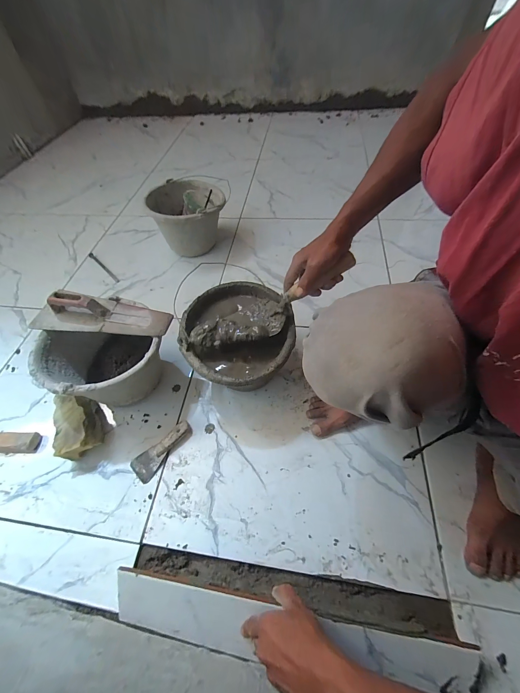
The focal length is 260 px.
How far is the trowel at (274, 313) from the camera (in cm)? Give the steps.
Edges: (188, 344), (354, 264)
Physical span across the view: about 34.1 cm
Span in the image = sqrt((354 - 188)^2 + (344 - 264)^2) = 184 px
Distance from the camera = focal length * physical span / span in the image = 260 * 34.1 / 184 = 48.2 cm
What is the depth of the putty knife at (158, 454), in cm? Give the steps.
Edges: (136, 475), (188, 423)
Physical span across the view: about 15.1 cm
Span in the image = sqrt((188 - 136)^2 + (475 - 423)^2) = 74 px
Distance from the camera = focal length * physical span / span in the image = 260 * 15.1 / 74 = 53.1 cm
